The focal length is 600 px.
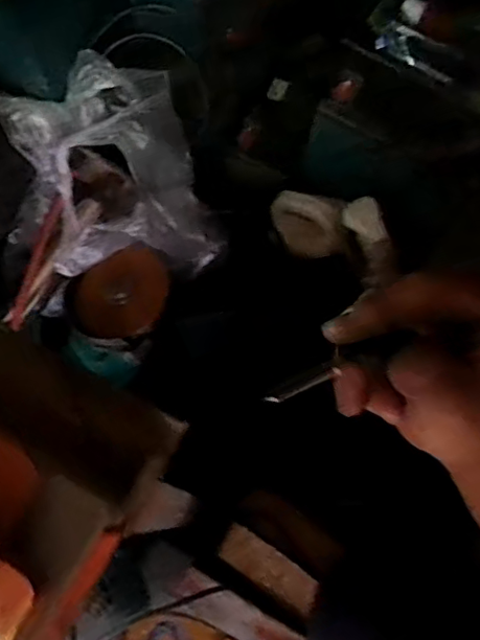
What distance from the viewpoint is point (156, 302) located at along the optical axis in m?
0.551

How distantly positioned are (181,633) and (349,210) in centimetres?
40.7

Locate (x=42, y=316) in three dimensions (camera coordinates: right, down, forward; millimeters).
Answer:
(-188, -4, 562)

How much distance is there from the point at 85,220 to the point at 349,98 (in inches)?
9.98

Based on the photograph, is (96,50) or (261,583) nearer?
(96,50)

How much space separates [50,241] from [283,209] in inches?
9.21

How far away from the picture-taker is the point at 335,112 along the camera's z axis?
1.737ft

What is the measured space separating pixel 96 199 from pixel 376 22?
294 mm

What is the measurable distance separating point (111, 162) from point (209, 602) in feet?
1.338

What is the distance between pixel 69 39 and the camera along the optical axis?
19.05 inches

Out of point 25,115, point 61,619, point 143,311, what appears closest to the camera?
point 61,619

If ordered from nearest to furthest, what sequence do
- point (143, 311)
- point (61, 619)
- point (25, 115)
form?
point (61, 619), point (25, 115), point (143, 311)

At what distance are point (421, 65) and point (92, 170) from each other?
300 mm

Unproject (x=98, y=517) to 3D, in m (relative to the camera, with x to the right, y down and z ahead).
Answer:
(-0.053, 0.074, 0.224)

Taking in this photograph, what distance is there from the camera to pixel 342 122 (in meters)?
0.532

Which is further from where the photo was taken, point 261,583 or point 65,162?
point 261,583

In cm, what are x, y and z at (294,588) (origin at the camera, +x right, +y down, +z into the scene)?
(4.9, 24.4, 54.9)

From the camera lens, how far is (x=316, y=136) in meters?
0.567

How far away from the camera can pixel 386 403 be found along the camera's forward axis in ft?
0.867

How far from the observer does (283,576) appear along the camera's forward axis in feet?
1.804

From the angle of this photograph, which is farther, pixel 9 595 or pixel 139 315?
pixel 139 315

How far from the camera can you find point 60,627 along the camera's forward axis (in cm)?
23.5

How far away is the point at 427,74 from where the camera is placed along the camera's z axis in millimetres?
512
